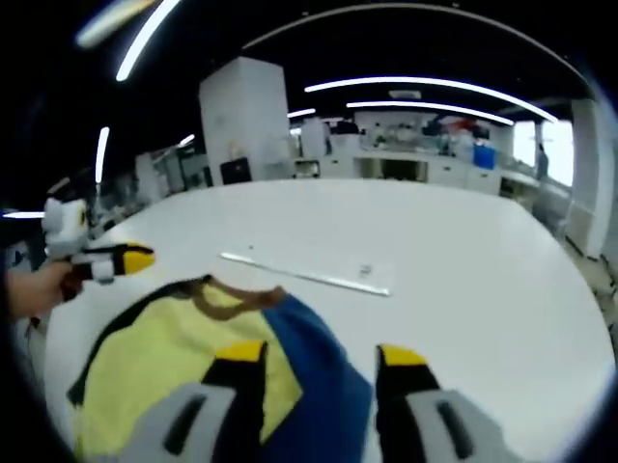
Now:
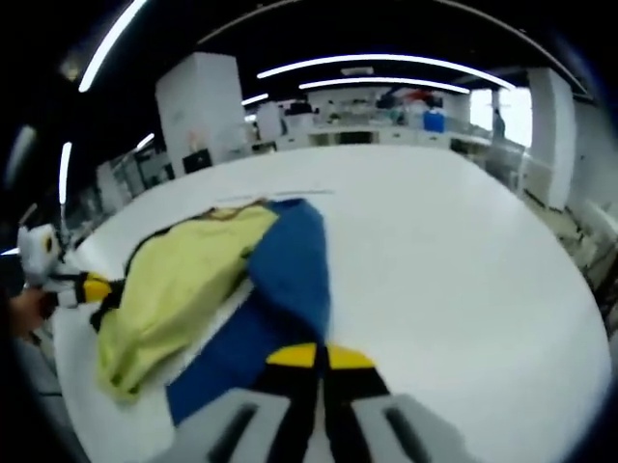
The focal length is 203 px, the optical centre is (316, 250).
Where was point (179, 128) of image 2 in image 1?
[219, 132]
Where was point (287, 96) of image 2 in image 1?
[334, 114]
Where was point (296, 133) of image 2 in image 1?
[341, 154]
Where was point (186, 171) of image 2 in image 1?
[224, 181]
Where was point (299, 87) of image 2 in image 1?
[347, 105]
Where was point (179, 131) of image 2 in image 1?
[219, 135]
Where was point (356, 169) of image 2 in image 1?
[422, 234]
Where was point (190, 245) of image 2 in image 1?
[164, 351]
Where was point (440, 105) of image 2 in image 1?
[487, 137]
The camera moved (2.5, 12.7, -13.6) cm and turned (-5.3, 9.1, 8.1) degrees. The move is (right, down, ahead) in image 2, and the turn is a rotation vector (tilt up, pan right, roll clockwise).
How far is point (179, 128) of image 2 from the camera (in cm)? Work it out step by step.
Match in image 1: (219, 132)
Lens distortion: too large to triangulate
Depth by eye ≈ 206.2 cm
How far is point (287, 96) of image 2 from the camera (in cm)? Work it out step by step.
Match in image 1: (334, 114)
Lens distortion: too large to triangulate
Depth by eye ≈ 476.4 cm
